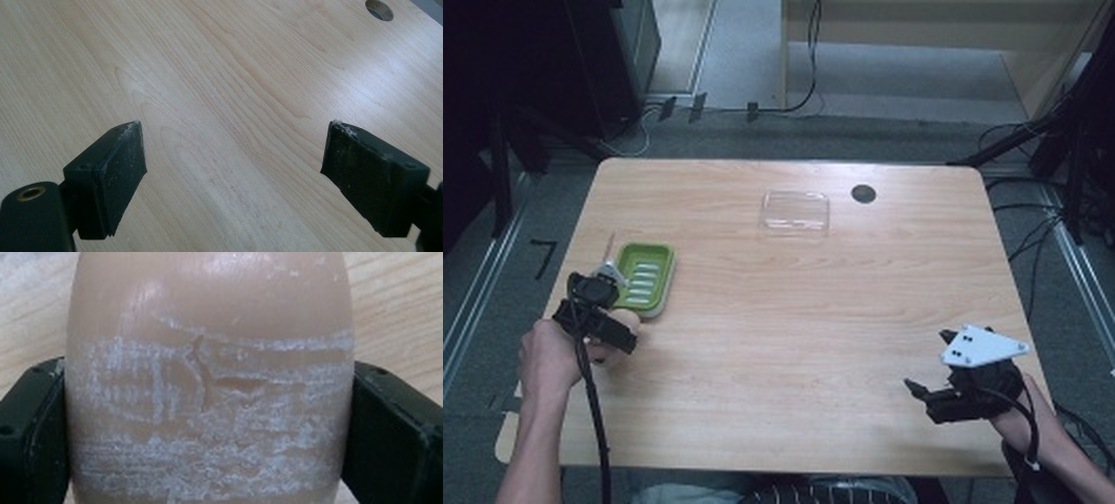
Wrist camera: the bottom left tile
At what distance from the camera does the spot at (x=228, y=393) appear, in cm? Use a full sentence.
The distance between the lens and the spot at (x=228, y=393) is 7.7 cm.

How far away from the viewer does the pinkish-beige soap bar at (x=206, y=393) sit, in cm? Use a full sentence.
From the viewpoint of this photo, the pinkish-beige soap bar at (x=206, y=393) is 7.6 cm away.

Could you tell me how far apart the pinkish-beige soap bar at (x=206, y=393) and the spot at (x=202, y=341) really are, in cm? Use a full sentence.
The straight-line distance between the pinkish-beige soap bar at (x=206, y=393) and the spot at (x=202, y=341) is 0.9 cm.

